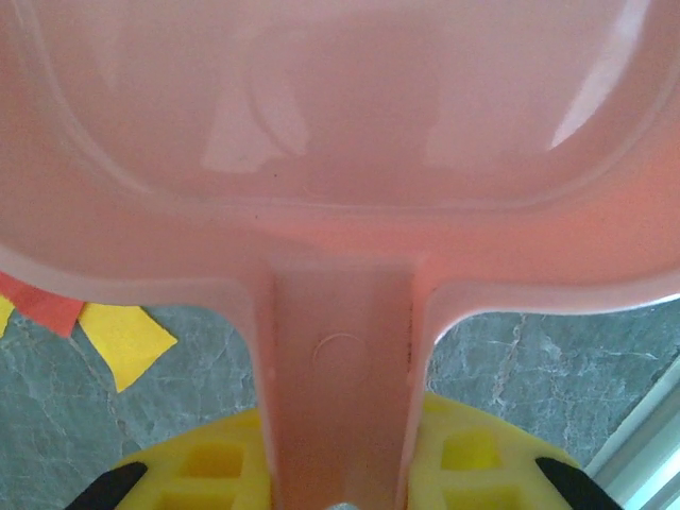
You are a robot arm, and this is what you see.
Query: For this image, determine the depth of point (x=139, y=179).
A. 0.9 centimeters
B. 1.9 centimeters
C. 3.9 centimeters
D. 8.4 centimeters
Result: D
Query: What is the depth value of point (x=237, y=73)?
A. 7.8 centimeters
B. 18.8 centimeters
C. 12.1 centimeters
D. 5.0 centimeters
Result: A
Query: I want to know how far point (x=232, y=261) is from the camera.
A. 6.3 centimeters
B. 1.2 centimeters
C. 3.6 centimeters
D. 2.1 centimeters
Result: A
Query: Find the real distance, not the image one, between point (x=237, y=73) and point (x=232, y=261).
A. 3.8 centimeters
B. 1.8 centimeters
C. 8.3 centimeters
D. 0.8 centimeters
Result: A
